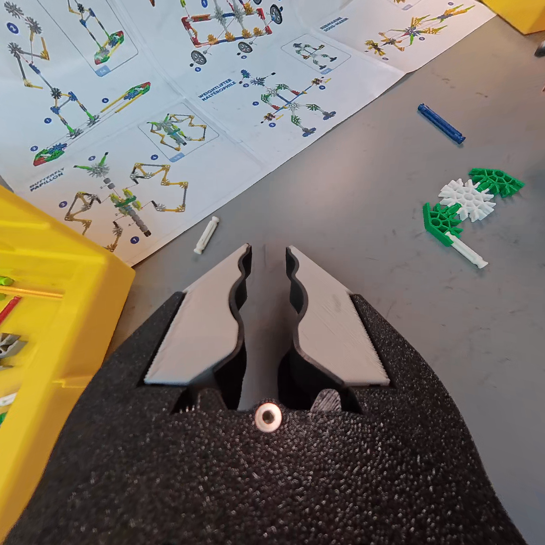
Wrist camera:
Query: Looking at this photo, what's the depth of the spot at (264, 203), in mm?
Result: around 195 mm
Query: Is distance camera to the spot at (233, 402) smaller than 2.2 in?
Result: no
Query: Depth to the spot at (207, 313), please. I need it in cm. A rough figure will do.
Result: around 9 cm
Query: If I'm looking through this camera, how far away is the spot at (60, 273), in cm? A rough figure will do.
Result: around 14 cm
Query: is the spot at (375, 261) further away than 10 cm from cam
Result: yes
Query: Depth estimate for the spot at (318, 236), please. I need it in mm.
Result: around 181 mm
